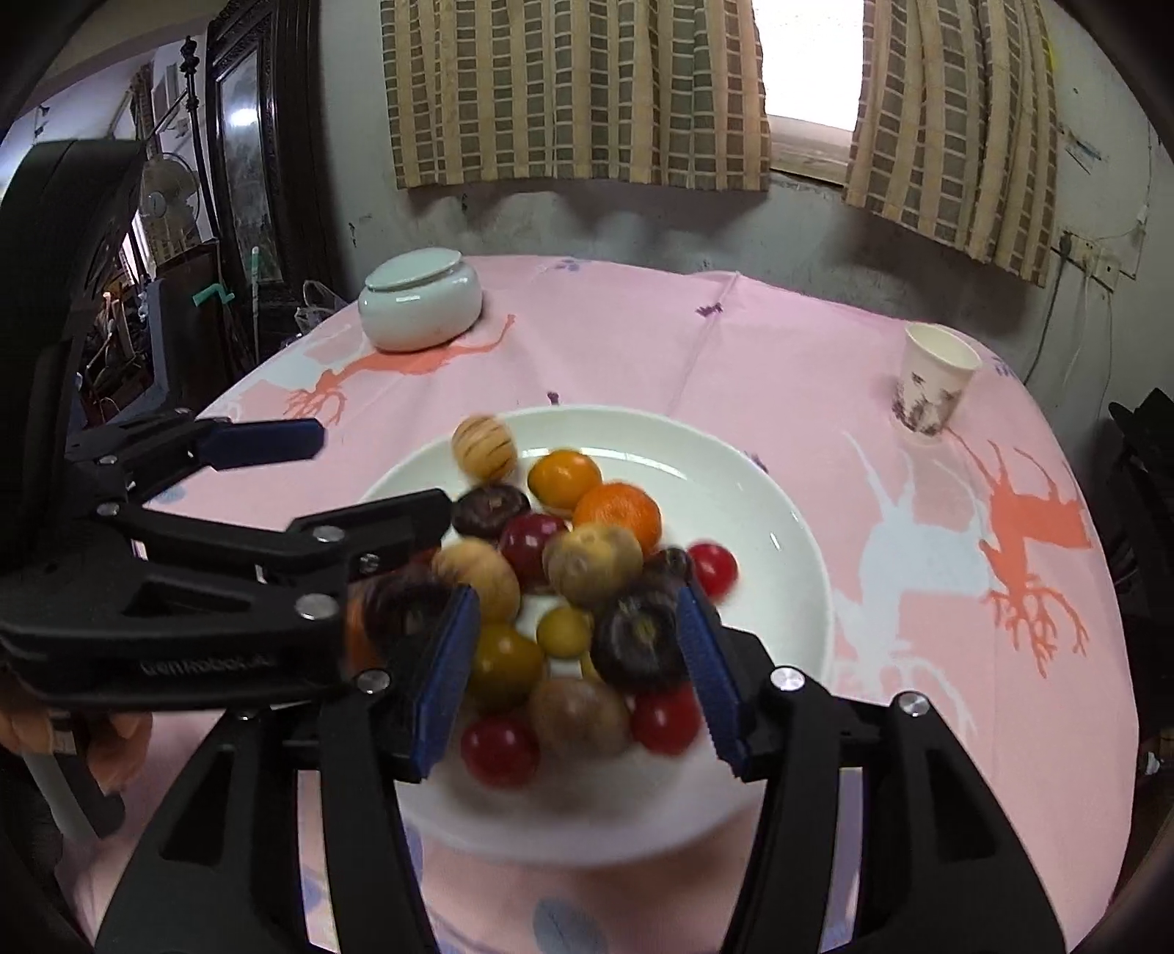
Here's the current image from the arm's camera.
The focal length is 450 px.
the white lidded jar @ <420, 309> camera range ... 404 mm
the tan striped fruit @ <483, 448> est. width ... 37 mm
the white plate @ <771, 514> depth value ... 230 mm
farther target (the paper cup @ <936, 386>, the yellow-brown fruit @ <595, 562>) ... the paper cup
